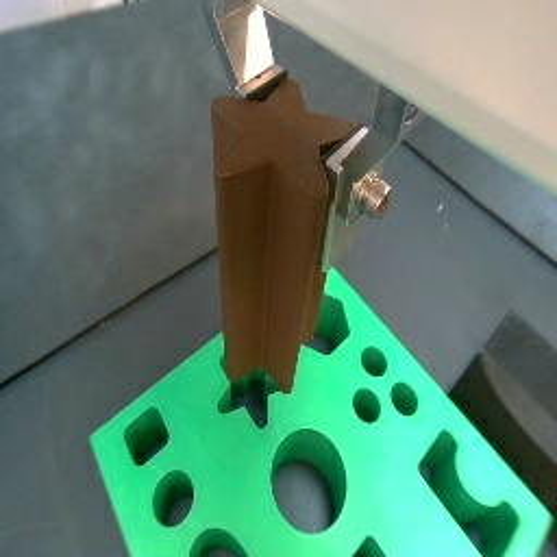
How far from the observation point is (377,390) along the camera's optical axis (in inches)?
10.66

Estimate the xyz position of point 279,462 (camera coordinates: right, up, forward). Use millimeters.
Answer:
(6, -108, 269)

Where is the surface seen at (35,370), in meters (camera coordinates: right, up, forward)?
(-0.221, -0.063, 0.316)

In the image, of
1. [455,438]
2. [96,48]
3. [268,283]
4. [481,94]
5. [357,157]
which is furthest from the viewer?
[96,48]

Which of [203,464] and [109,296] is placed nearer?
[203,464]

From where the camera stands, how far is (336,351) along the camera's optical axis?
0.940ft

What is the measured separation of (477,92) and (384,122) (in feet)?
0.142

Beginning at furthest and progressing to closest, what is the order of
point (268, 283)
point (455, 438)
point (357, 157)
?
point (455, 438), point (268, 283), point (357, 157)

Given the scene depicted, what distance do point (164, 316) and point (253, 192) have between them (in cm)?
26.7

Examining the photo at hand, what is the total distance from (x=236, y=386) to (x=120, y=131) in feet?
0.726

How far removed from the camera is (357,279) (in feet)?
1.294

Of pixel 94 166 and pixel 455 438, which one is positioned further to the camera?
pixel 94 166

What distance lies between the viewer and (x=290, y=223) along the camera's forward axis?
0.116 metres

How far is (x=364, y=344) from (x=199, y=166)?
23.2 cm

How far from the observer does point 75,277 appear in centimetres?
32.6

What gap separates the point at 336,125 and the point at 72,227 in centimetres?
29.1

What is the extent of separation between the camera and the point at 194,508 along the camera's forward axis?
0.727 feet

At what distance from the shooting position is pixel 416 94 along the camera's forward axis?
0.072m

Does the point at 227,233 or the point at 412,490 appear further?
the point at 412,490

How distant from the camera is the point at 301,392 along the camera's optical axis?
267mm

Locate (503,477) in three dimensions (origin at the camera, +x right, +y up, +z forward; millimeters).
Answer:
(167, -106, 243)

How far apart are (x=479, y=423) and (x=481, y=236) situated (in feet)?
0.758

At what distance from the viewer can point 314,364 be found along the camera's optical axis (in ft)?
0.915
